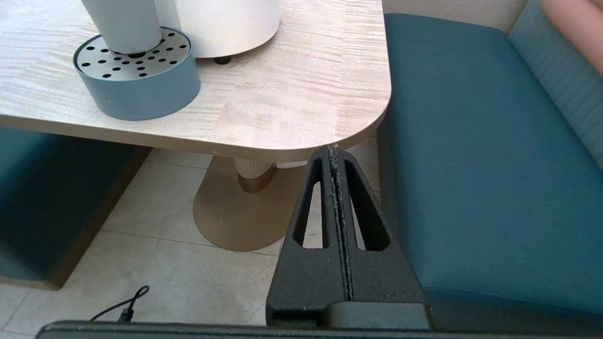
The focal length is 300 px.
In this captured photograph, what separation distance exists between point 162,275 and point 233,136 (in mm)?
836

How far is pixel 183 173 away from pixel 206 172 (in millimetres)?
90

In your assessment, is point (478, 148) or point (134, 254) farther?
point (134, 254)

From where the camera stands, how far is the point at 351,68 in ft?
1.411

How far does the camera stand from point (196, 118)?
0.345m

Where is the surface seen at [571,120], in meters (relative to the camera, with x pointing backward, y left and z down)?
(-0.905, -0.813, -0.147)

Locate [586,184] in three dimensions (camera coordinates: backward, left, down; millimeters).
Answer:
(-724, -685, 37)

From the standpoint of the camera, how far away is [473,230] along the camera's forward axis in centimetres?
62.1

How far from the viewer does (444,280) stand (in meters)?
0.563

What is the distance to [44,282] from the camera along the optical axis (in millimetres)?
877

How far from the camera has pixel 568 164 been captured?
76.4 centimetres

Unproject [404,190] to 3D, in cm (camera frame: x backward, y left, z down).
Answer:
(-71.9, -24.4, 4.9)

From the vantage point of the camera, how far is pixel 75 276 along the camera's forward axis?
966 mm

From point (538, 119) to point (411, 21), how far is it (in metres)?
0.645

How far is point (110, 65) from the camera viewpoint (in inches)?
12.69

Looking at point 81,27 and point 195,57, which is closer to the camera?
point 195,57

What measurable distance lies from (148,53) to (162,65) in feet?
0.110

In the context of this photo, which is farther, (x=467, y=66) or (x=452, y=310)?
(x=467, y=66)

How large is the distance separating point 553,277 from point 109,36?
797 millimetres

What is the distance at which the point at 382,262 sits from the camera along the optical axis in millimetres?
79

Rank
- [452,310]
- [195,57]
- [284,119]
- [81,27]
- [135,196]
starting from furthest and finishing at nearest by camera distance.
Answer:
[135,196]
[452,310]
[81,27]
[195,57]
[284,119]

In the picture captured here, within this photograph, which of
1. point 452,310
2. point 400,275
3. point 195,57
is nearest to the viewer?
point 400,275

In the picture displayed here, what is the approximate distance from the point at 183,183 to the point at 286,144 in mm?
1001
